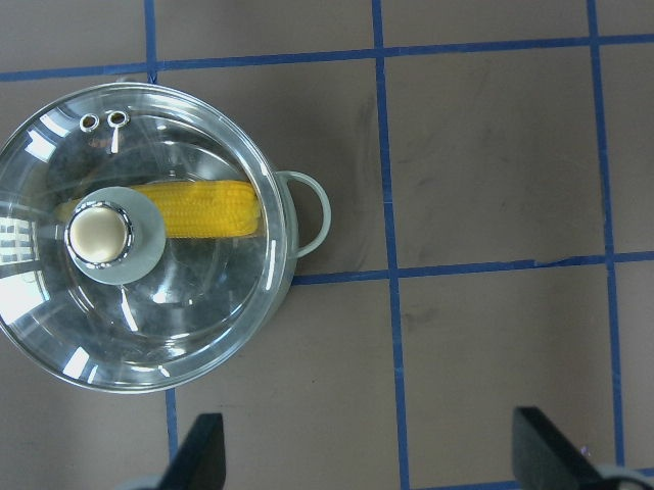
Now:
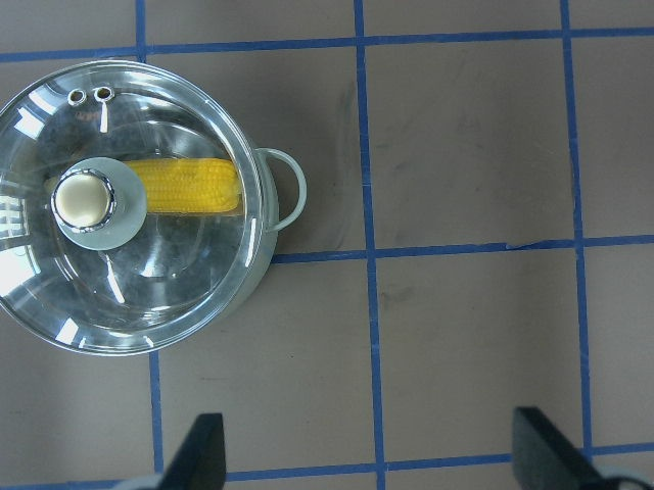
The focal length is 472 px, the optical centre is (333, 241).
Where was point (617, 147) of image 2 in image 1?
[648, 159]
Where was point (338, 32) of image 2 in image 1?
[356, 43]
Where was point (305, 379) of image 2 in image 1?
[326, 405]
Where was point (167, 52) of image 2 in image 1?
[179, 68]
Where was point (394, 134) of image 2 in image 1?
[416, 148]
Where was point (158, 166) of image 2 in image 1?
[174, 190]
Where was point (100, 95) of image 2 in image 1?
[114, 120]
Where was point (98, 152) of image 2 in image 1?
[110, 175]
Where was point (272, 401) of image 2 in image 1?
[293, 428]
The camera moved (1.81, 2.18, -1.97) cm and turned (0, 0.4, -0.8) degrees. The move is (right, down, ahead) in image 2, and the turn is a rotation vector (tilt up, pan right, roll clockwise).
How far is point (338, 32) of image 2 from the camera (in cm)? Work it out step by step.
Same point in image 1: (356, 43)
Lens distortion: small
Without the rotation = (356, 43) rotated by (0, -0.4, 0.8) degrees = (355, 43)
Parallax in x = 355 − 338 = 17 px
Pixels from centre = 355 − 333 = 22 px
Depth = (focal length × move right − pixels from centre × move ahead) / parallax = (472 × 1.81 − 22 × (-1.97)) / 17 = (854.32 − (-43.34)) / 17 = 897.66 / 17 = 52.8 cm
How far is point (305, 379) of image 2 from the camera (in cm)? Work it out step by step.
Same point in image 1: (326, 405)
Lens distortion: small
Without the rotation = (326, 405) rotated by (0, -0.4, 0.8) degrees = (320, 405)
Parallax in y = 405 − 379 = 26 px
Pixels from centre = 405 − 241 = 164 px
Depth = (focal length × move down − pixels from centre × move ahead) / parallax = (472 × 2.18 − 164 × (-1.97)) / 26 = (1028.96 − (-323.08)) / 26 = 1352.04 / 26 = 52.0 cm
